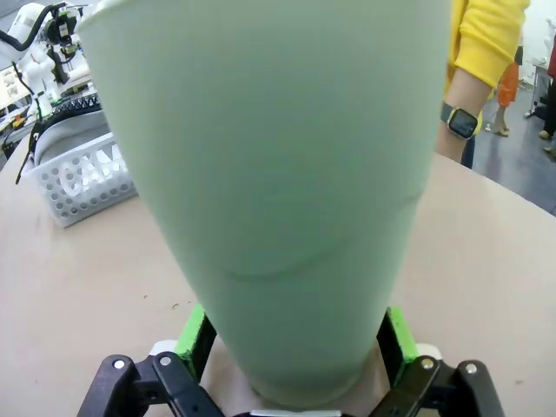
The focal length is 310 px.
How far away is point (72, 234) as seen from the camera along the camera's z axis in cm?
26.8

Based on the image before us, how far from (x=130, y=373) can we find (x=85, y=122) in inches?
11.14

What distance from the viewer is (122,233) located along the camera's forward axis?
0.260 m

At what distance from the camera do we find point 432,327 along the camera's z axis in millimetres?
157

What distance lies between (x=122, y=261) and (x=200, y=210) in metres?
0.205

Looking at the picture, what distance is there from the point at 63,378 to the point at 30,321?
71mm

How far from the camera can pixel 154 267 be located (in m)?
0.221

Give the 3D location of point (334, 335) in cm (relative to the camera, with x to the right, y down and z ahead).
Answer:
(1.7, 3.7, 9.1)

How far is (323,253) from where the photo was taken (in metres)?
0.067

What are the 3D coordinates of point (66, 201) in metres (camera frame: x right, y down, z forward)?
(-0.214, -0.014, 0.268)

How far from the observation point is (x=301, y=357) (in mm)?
97

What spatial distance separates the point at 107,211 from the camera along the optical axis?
0.294 meters

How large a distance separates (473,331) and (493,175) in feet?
6.568

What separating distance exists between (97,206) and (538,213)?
0.433 meters

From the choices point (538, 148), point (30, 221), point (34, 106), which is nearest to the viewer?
point (30, 221)

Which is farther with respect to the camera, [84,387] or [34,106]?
[34,106]

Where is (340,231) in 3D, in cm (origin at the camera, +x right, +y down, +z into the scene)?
(1.3, 0.3, 6.4)

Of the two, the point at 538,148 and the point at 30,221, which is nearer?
the point at 30,221

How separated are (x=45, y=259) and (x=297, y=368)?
26.7 cm

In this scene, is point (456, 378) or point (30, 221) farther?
point (30, 221)

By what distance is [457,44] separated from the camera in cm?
33.9

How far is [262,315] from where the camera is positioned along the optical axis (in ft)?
0.267

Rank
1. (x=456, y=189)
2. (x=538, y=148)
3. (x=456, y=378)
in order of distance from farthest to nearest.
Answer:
(x=538, y=148) → (x=456, y=189) → (x=456, y=378)
